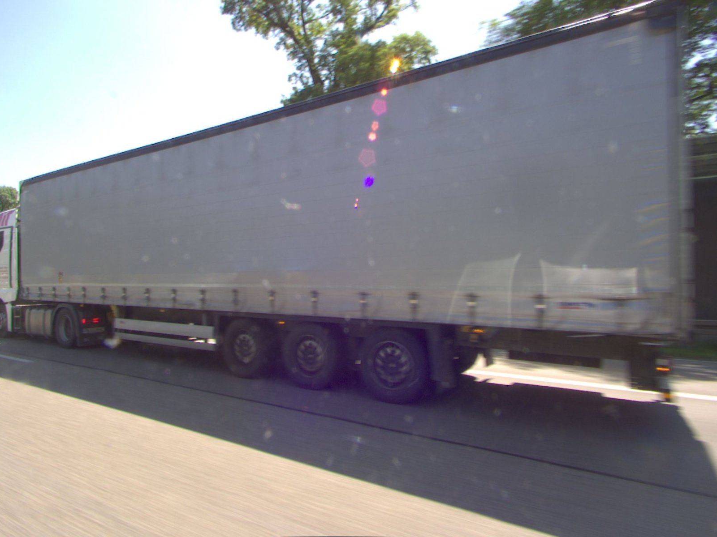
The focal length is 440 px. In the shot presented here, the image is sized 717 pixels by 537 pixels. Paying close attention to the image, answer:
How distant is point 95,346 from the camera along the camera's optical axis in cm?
939

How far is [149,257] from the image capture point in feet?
26.7

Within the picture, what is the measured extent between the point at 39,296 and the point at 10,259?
2.08 meters

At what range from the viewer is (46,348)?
9.78 metres

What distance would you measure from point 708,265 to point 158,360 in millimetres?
8407

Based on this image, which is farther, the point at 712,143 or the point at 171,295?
the point at 171,295

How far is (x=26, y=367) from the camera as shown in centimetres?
755

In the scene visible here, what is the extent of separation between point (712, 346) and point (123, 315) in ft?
33.9

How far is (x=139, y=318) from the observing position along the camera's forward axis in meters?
9.16

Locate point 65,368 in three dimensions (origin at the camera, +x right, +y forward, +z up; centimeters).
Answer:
(-528, 759, -172)

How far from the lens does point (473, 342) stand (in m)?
5.22

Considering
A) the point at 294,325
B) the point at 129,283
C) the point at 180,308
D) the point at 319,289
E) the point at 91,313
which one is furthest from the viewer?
the point at 91,313

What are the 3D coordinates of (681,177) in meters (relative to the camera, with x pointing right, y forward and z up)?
(2.85, 4.09, 0.78)

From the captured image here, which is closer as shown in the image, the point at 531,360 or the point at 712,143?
the point at 712,143

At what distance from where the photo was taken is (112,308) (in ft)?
33.6

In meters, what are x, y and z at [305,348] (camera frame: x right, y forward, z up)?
(-0.76, 6.22, -1.09)

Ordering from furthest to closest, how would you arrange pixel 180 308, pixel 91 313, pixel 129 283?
pixel 91 313 > pixel 129 283 > pixel 180 308

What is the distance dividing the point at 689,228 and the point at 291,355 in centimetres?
499

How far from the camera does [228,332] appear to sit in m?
9.39

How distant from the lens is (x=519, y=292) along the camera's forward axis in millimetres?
4715

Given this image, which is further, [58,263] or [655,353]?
[58,263]

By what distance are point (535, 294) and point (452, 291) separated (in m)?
0.85

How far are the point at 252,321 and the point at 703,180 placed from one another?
19.7ft
